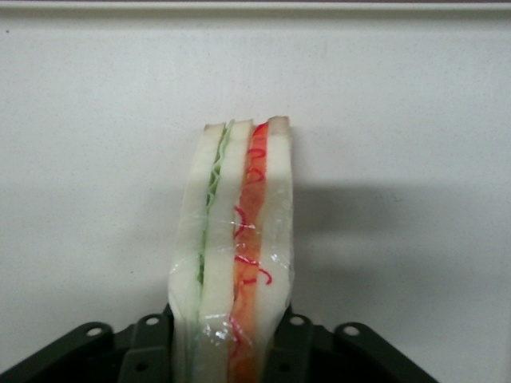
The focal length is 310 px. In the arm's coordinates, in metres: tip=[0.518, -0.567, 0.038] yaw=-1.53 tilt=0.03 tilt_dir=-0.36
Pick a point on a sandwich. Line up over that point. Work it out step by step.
Sandwich: pixel (235, 248)
Where the gripper would land: (234, 294)
Gap right in the picture ≈ 0.004 m
Gap up in the picture ≈ 0.037 m
Picture right, in the arm's axes = (cos(yaw), sin(yaw)) = (cos(-1.53), sin(-1.53)) = (0.041, -0.999)
Picture up, in the arm's axes = (-sin(yaw), cos(yaw)) = (0.999, 0.041)
Move = gap right · picture right + gap up · picture up = 0.004 · (0.041, -0.999) + 0.037 · (0.999, 0.041) = (0.037, -0.002) m
Goal = tip + move = (0.518, -0.567) + (0.037, -0.002) = (0.555, -0.569) m
Distance to move = √(0.037² + (-0.002)²) = 0.037 m
Lined up before moving (within 0.02 m)? 0.037 ≥ 0.02, so no
